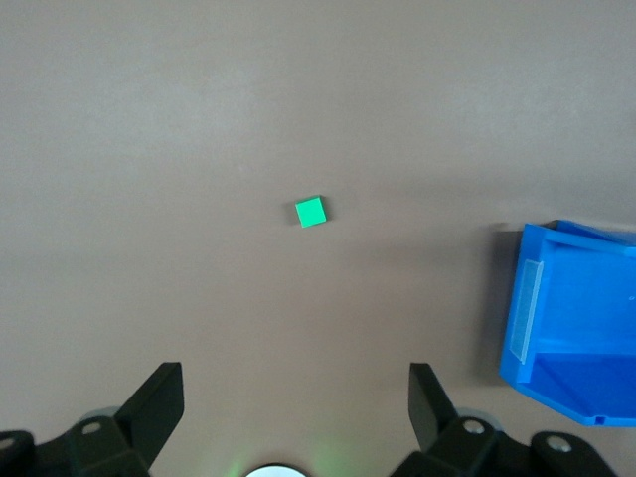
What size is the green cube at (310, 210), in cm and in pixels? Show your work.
True size ≈ 4.0 cm
Edges: (307, 198), (314, 225)
Size in pixels = sqrt((314 - 307)^2 + (225 - 198)^2) = 28 px
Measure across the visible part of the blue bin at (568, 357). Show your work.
True size ≈ 26.5 cm
Edges: (567, 222), (567, 415)
Size in pixels = 415 - 222 = 193 px
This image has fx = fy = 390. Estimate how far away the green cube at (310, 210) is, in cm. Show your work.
Depth = focal length * true size / size in pixels = 390 * 4.0 / 28 = 55.7 cm
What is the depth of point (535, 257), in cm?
52.6
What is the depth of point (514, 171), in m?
0.553
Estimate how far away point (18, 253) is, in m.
0.594
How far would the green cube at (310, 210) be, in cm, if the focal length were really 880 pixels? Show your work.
Depth = focal length * true size / size in pixels = 880 * 4.0 / 28 = 125.7 cm
